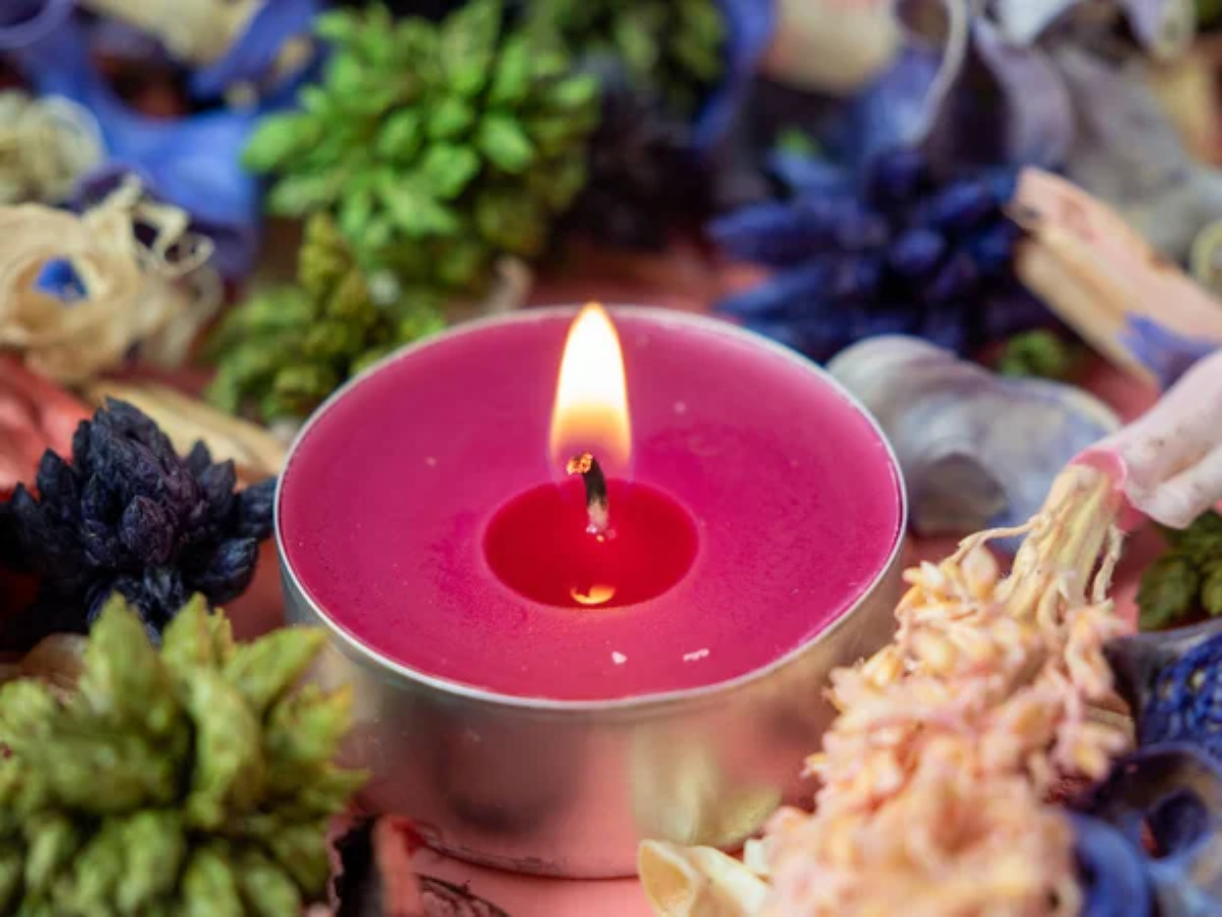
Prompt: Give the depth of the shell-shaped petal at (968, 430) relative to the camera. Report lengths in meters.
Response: It's 0.148 meters away.

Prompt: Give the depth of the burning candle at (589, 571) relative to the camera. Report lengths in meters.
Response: It's 0.133 meters away.

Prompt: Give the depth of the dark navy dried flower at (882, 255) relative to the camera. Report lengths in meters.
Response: It's 0.162 meters away.

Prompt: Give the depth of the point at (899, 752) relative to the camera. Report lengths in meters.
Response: It's 0.116 meters away.

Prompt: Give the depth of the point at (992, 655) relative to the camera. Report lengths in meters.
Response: It's 0.117 meters away.

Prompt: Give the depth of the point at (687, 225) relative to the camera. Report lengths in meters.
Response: It's 0.187 meters away.

